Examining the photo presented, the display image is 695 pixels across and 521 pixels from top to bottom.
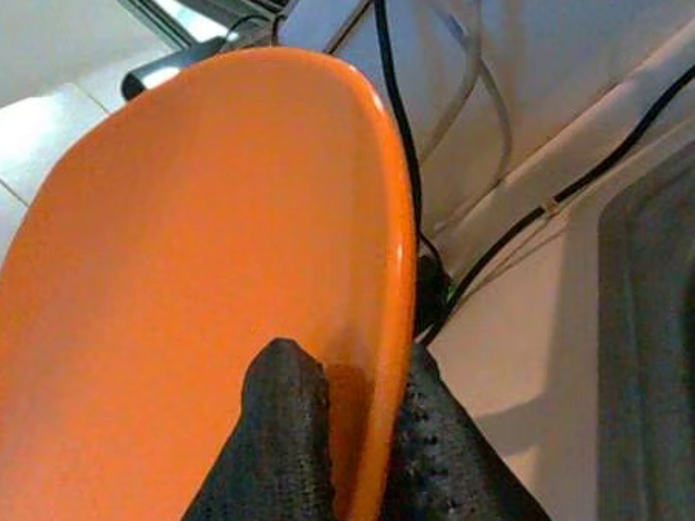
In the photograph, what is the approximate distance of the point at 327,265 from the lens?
118 mm

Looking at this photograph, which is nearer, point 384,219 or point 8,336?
point 384,219

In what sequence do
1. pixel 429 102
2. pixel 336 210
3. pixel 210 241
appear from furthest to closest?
pixel 429 102 > pixel 210 241 > pixel 336 210

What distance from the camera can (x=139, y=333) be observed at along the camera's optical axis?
171 mm

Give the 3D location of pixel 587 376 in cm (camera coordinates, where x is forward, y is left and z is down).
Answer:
(27.6, -10.2, 4.9)

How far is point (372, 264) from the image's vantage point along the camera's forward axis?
0.097 meters

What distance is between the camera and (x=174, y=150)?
0.597 ft

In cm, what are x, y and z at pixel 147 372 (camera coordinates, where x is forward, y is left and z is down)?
(16.1, 5.3, 3.0)

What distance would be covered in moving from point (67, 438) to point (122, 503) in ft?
0.145

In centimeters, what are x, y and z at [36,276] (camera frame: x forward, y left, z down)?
(23.4, 12.1, 0.7)

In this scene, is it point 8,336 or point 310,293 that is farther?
point 8,336

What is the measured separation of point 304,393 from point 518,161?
402 mm

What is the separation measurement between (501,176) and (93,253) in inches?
12.84

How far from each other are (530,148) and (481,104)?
0.157 feet

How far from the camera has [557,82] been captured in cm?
40.9

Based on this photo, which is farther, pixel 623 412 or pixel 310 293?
pixel 623 412

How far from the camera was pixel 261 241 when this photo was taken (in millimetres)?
140

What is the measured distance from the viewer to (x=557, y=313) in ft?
1.104

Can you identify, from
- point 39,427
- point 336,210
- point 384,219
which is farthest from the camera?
point 39,427

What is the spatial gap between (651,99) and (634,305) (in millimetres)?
167

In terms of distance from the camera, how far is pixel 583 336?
11.88 inches

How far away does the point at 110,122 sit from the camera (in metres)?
0.218
